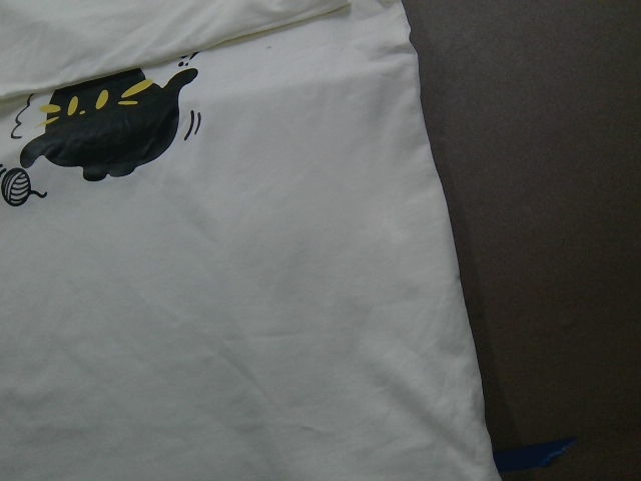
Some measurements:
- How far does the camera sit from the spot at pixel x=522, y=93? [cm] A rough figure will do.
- About 28 cm.
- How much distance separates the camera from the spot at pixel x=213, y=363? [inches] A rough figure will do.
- About 11 in.
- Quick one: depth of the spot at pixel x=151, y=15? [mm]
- About 379 mm.
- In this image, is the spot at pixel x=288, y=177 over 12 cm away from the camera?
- Yes.
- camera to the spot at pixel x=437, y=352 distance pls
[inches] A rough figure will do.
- About 10 in.
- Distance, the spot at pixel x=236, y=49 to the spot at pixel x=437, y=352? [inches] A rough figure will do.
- About 10 in.
